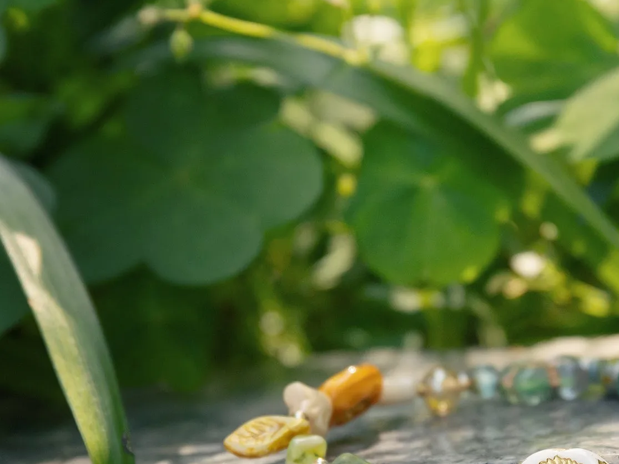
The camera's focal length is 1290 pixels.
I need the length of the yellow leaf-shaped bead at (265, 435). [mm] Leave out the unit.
12

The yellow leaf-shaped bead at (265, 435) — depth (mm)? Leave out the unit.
186

